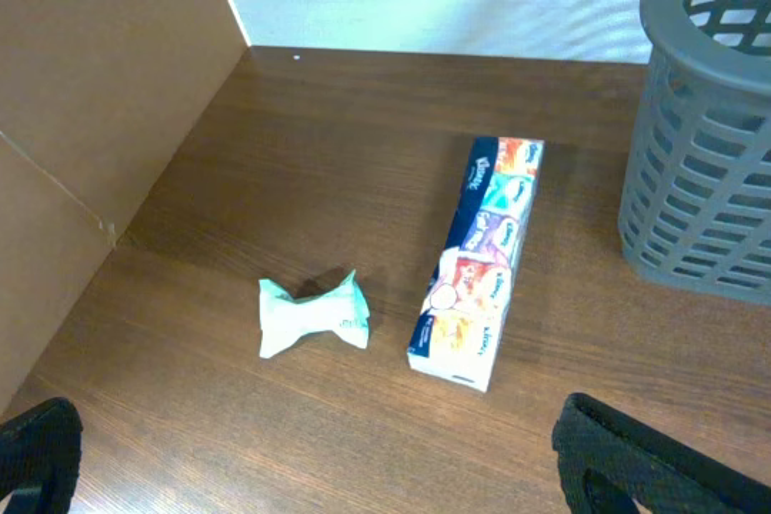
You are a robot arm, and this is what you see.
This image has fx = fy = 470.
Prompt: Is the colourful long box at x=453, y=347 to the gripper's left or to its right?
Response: right

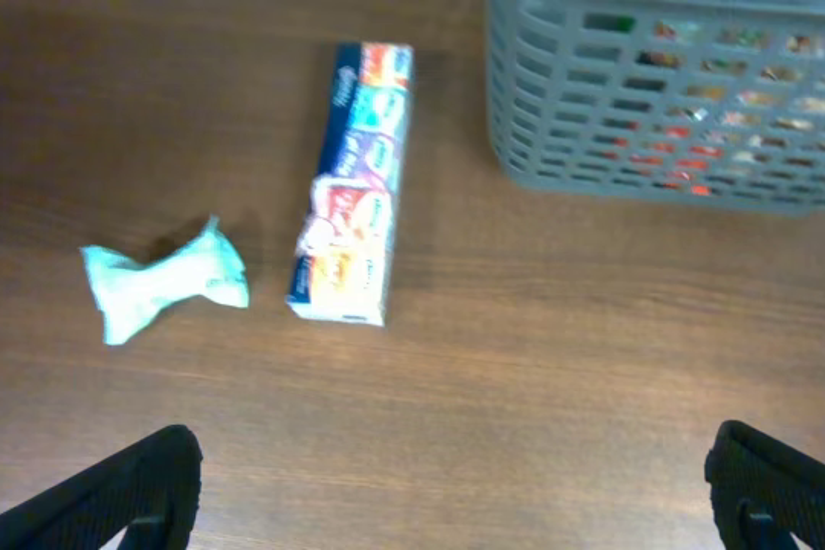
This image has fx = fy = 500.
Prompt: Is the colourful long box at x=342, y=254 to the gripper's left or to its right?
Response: left

